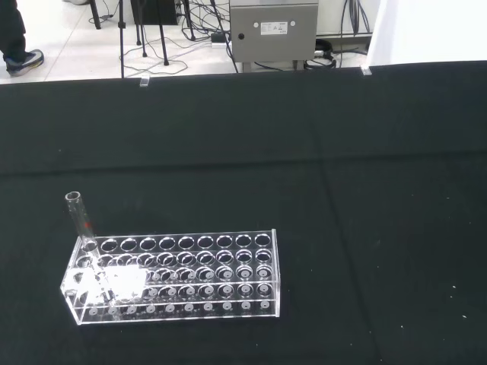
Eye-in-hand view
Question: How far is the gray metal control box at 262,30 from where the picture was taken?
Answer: The gray metal control box at 262,30 appears at a camera distance of 2.176 m.

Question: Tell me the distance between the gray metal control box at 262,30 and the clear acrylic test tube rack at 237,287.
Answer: From the gray metal control box at 262,30 to the clear acrylic test tube rack at 237,287 it is 1.818 m.

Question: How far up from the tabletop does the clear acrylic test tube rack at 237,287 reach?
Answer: The clear acrylic test tube rack at 237,287 rises 0.069 m from the tabletop.

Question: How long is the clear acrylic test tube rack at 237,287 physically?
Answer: Tip to tip, the clear acrylic test tube rack at 237,287 measures about 0.249 m.

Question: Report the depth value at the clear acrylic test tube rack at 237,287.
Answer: The z-distance from the camera to the clear acrylic test tube rack at 237,287 is 0.566 m.

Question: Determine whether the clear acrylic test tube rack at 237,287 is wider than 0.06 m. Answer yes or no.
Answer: Yes

